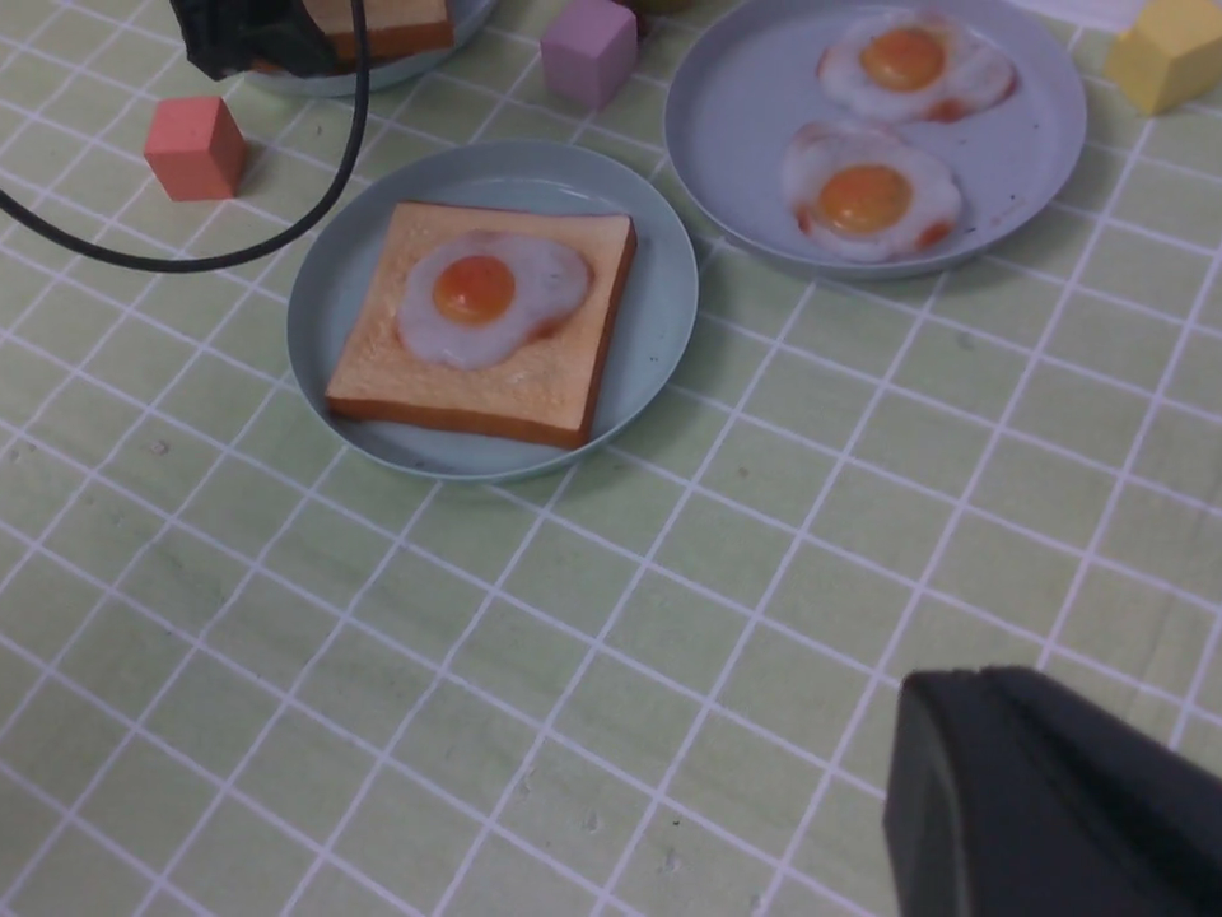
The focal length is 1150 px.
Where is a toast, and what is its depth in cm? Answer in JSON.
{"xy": [521, 399], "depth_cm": 48.3}
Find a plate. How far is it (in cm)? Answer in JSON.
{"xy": [537, 176], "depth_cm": 56.0}
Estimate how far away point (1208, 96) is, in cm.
52.8
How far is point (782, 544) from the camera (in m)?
0.454
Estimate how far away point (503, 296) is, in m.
0.504
